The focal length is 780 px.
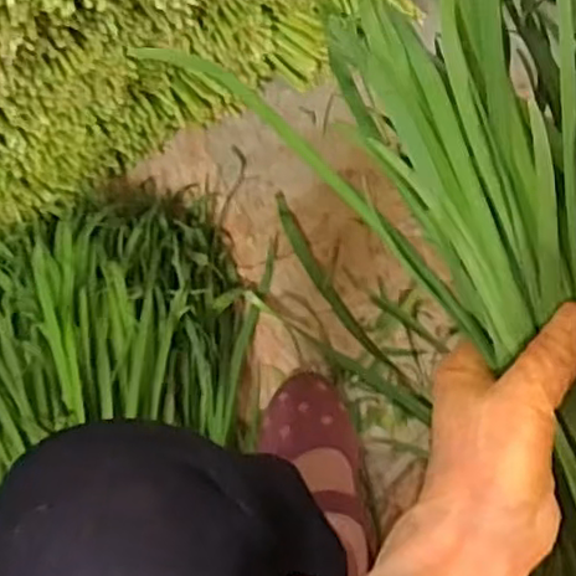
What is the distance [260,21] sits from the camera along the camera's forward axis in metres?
0.792

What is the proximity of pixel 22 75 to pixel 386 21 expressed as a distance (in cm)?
42.8

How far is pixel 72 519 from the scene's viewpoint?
34.5 centimetres

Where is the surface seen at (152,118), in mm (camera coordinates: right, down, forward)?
(-146, -185, 832)

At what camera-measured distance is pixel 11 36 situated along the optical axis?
604mm

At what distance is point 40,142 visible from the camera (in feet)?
2.501

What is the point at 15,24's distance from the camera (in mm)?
587

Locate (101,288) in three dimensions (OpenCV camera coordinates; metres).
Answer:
(-0.171, -0.003, 0.731)

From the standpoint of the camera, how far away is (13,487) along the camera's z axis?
35.1cm

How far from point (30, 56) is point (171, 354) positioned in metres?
0.298

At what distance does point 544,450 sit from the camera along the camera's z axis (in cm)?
34.5

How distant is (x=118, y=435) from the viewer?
1.185ft

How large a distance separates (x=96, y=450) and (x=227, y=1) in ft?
1.780

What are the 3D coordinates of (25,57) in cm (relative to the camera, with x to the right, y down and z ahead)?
(-23.2, -20.5, 68.0)

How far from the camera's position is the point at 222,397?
758 millimetres

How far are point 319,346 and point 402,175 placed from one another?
457 mm
